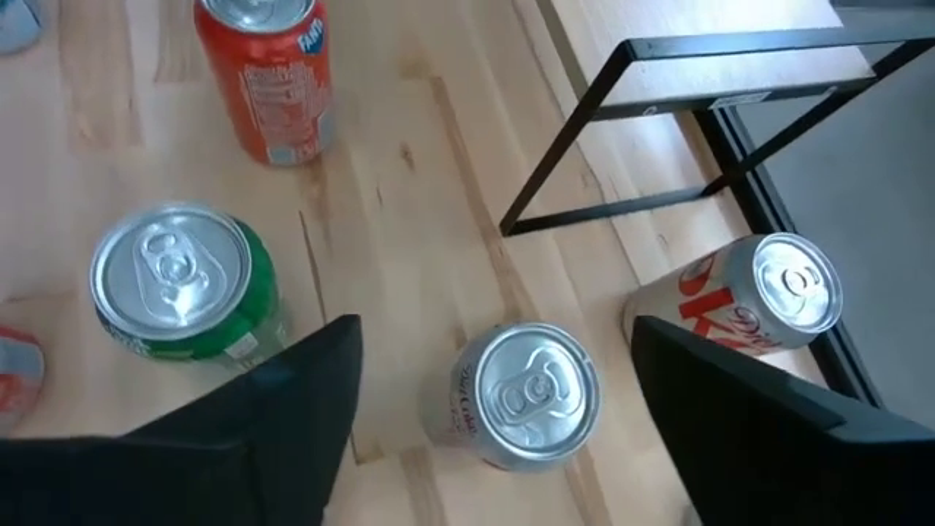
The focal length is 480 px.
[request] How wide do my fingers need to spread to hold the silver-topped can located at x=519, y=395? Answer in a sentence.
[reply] To grasp the silver-topped can located at x=519, y=395, the gripper must open about 66 millimetres.
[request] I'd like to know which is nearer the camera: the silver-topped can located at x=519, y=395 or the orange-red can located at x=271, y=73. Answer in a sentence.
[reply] Comparing the silver-topped can located at x=519, y=395 with the orange-red can located at x=271, y=73, the nearer to the camera is the silver-topped can.
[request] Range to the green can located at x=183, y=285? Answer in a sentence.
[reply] From the lens, the green can located at x=183, y=285 is about 173 millimetres away.
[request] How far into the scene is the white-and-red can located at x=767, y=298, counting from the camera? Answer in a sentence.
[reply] The distance from the camera to the white-and-red can located at x=767, y=298 is 236 millimetres.
